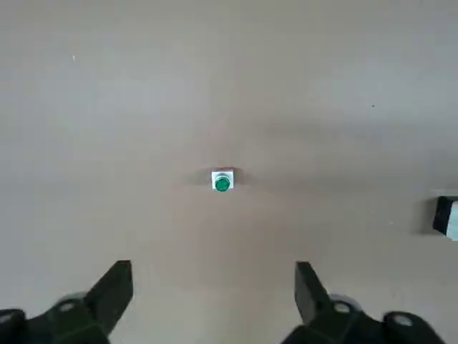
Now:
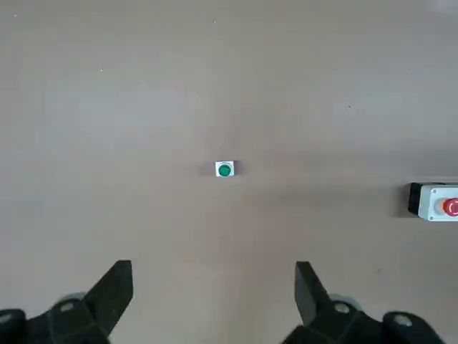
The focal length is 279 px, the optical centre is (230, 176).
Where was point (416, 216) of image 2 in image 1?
[442, 235]
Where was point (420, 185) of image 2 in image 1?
[450, 200]
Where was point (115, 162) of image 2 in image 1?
[94, 171]
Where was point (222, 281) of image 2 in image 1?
[220, 304]
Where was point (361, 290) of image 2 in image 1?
[375, 314]
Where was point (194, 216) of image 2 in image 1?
[187, 234]
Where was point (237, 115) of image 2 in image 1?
[237, 116]
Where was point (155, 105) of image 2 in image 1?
[140, 105]
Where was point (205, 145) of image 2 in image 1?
[200, 153]
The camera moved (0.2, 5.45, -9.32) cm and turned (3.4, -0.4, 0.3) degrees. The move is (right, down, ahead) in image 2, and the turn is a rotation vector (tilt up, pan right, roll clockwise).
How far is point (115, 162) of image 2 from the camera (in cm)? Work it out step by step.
In image 1: (94, 171)
Lens distortion: small
Without the rotation = (94, 171) rotated by (-3.4, 0.4, -0.3) degrees = (96, 188)
Parallax in y = 188 - 162 = 26 px
Pixels from centre = 188 - 176 = 12 px
Depth = (focal length * move down - pixels from centre * move ahead) / parallax = (279 * 5.45 - 12 * (-9.32)) / 26 = (1520.55 - (-111.84)) / 26 = 1632.39 / 26 = 62.8 cm
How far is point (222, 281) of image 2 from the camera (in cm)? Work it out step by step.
In image 1: (220, 304)
Lens distortion: small
Without the rotation = (220, 304) rotated by (-3.4, 0.4, -0.3) degrees = (222, 325)
Parallax in y = 325 - 281 = 44 px
Pixels from centre = 325 - 176 = 149 px
Depth = (focal length * move down - pixels from centre * move ahead) / parallax = (279 * 5.45 - 149 * (-9.32)) / 44 = (1520.55 - (-1388.68)) / 44 = 2909.23 / 44 = 66.1 cm
